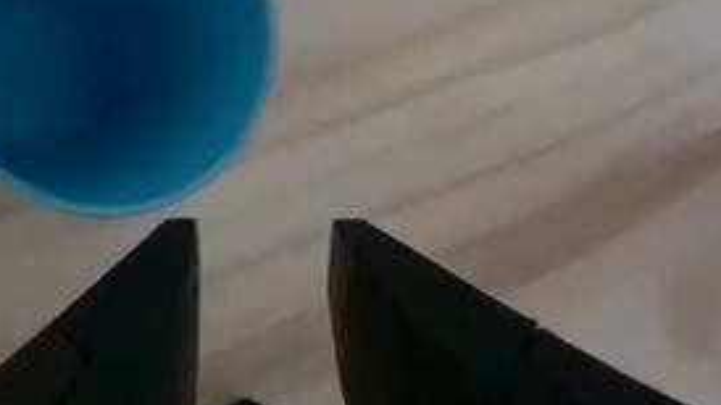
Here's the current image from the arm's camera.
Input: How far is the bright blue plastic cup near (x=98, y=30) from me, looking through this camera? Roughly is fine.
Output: I'd say 10 inches.
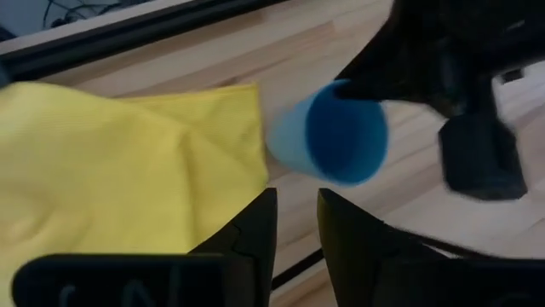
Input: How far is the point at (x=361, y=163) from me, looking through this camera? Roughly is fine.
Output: I'd say 8 inches.
